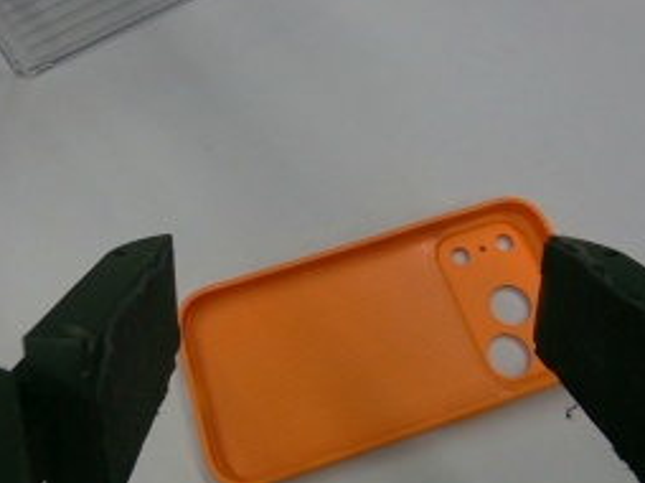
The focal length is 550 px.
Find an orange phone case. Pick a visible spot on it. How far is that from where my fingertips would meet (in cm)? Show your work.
Where the fingertips would meet: pixel (352, 267), depth ≈ 11.2 cm
Orange phone case: pixel (369, 344), depth ≈ 21.3 cm
Ahead = object depth − fingertip depth = 21.3 − 11.2 = 10.1 cm
Right of the fingertips ≈ 1.5 cm
Down from the fingertips ≈ 3.5 cm
Total distance = √(ahead² + right² + down²) = √(10.1² + 1.5² + 3.5²) = 10.8 cm
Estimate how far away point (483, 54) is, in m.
0.28
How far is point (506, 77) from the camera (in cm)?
27.3
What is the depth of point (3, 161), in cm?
24.9
